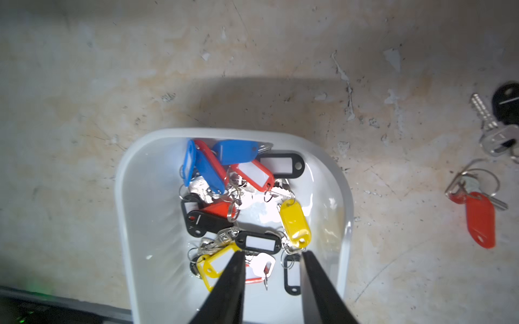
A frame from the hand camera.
**Could you work out how far sideways the hand needs to shift to line up with the red-tagged key at (480, 215), in mm? Use signs: + is left.**
-187

**Where along the depth axis is the red-tagged key at (480, 215), counting from the camera, in mm?**
158

